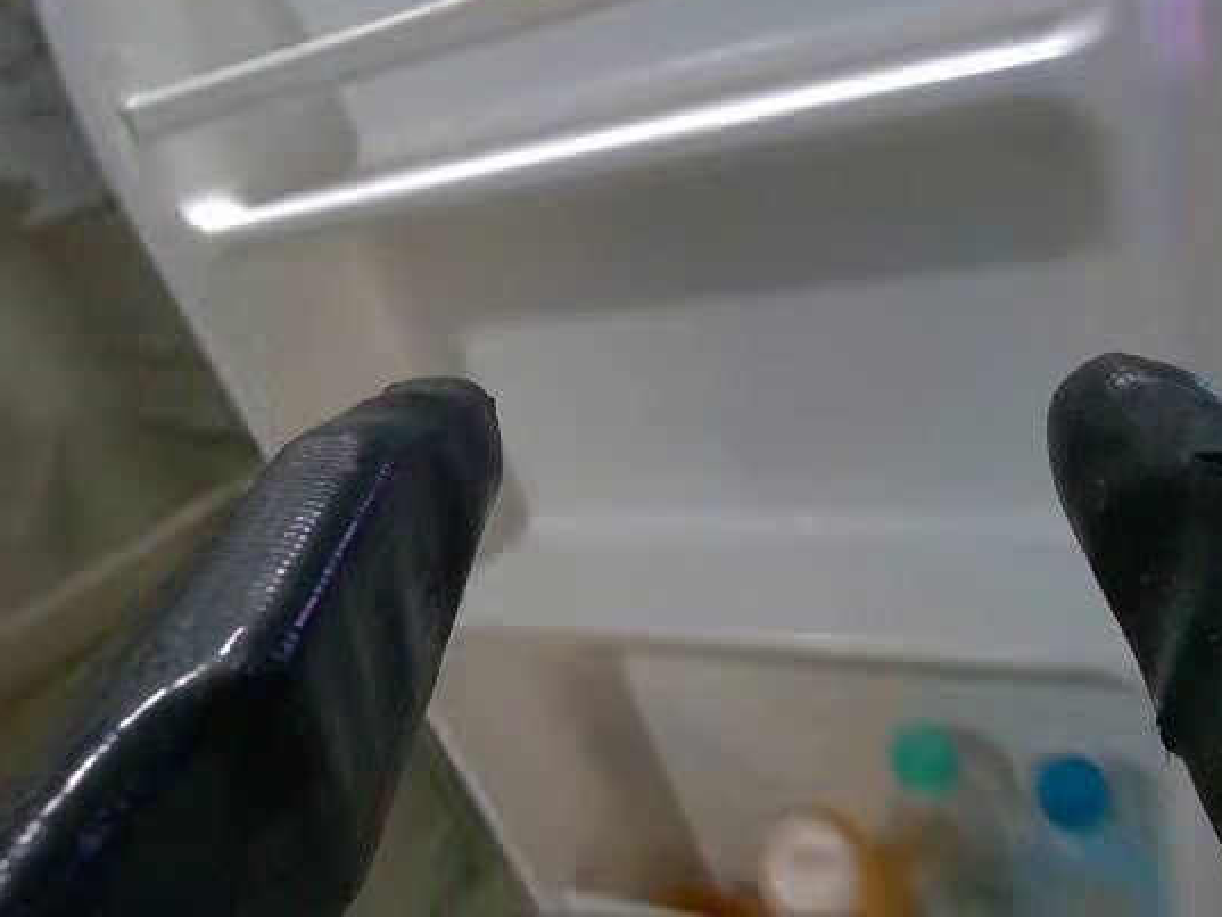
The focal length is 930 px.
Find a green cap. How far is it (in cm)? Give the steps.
Pixel: (927, 752)
Endpoints: (893, 759), (956, 759)
Size in the image = 956 - 893 = 63 px
Real size: about 2.8 cm
Distance = focal length * real size / size in the image = 930 * 2.8 / 63 = 41.3 cm
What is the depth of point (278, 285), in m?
0.355
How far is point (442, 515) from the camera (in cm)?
8.4
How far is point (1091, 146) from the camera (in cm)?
24.7
